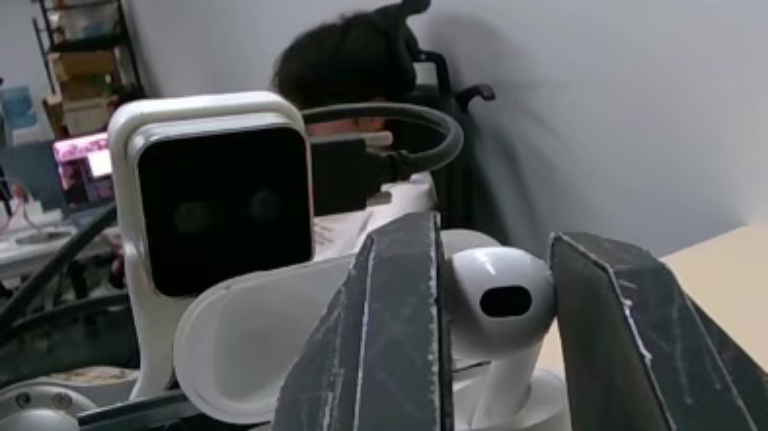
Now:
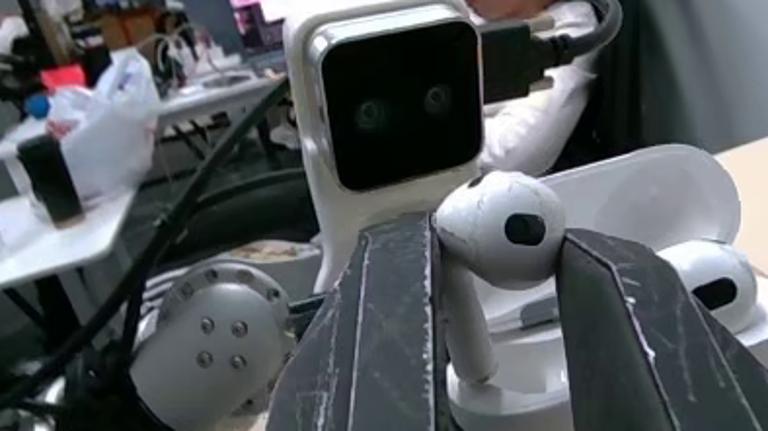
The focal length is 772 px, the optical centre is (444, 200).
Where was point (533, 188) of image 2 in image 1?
moved
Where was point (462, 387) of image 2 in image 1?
out of view
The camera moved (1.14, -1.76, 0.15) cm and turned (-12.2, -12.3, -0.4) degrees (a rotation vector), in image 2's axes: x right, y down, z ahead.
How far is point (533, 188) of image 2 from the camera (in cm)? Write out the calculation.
Match in image 1: it moved, so can't triangulate
Depth by eye ≈ 9.9 cm
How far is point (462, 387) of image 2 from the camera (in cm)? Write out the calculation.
Match in image 1: out of view, so can't triangulate
Depth by eye ≈ 12.6 cm
